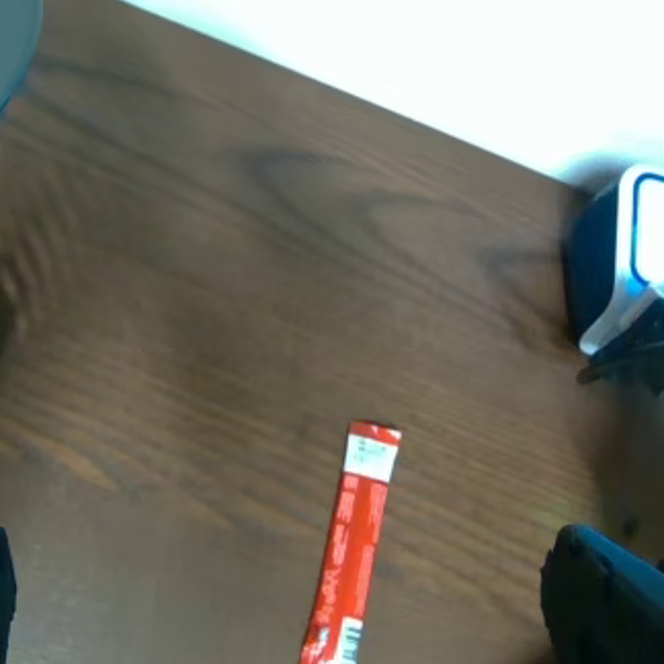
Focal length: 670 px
- Is there more horizontal room between the white barcode scanner and the right edge of the photo than between it and the left edge?
= no
- If this image were spun half a turn, would the gripper appear right of the white barcode scanner?
= yes
